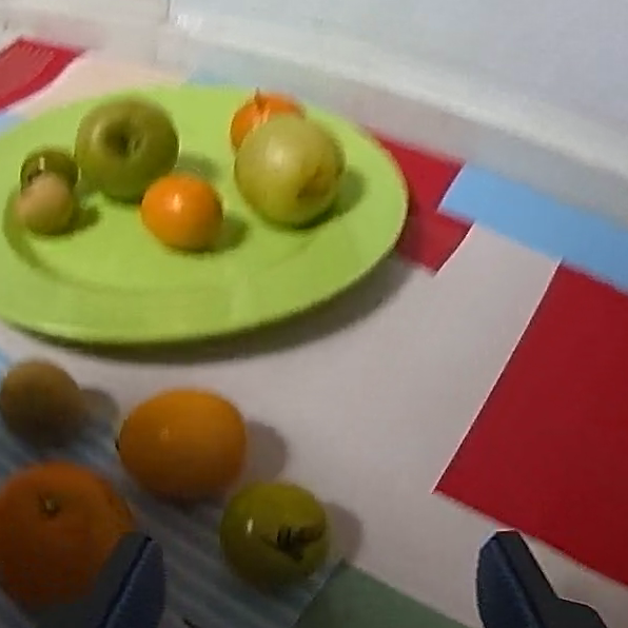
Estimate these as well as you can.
> If this shot were displayed unmirrored, unlike a selfie preview, is the small green fruit @ (276, 531) on the left or right of the brown kiwi @ (39, 397)?
(A) left
(B) right
(B)
> To make space for a caption beside the brown kiwi @ (39, 397), away from the small green fruit @ (276, 531), should the image be padded on the left or right edge?
(A) left
(B) right
(A)
> If you crop this photo from the top edge downward, is the brown kiwi @ (39, 397) the last of the two to be cut away, compared with the small green fruit @ (276, 531)?
(A) no
(B) yes
(A)
